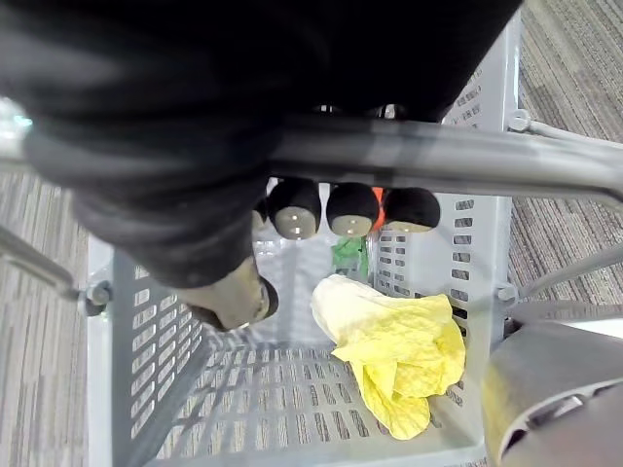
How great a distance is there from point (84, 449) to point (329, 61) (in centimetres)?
106.7

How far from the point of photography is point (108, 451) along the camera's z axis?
0.625 feet

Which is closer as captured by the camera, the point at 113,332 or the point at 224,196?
the point at 224,196

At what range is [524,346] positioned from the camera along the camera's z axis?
19.0 centimetres

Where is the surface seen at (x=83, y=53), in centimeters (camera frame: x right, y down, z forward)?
(-3.0, -2.6, 3.9)

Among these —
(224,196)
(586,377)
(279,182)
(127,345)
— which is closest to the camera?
(224,196)

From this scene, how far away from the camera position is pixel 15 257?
137 mm

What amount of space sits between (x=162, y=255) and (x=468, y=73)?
0.080 metres

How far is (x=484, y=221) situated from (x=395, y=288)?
5.94 inches

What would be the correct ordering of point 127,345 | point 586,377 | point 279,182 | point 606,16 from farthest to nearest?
point 606,16
point 127,345
point 586,377
point 279,182

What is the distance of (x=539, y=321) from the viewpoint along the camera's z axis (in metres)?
0.203

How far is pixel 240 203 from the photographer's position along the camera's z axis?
0.210 feet

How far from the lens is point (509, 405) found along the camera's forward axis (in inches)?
6.42

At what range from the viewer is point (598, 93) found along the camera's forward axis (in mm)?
624

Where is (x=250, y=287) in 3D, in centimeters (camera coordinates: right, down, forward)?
(-1.6, 1.3, 8.8)

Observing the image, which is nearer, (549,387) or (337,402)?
(549,387)

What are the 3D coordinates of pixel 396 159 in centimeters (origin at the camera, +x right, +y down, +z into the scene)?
(2.4, -2.2, 7.6)

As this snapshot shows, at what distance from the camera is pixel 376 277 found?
401 millimetres

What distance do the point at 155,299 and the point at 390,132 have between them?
23.7 centimetres

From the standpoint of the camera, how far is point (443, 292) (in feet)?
0.893

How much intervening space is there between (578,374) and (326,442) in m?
0.175

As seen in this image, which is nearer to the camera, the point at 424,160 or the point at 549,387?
the point at 424,160

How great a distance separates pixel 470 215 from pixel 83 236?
1.173 meters
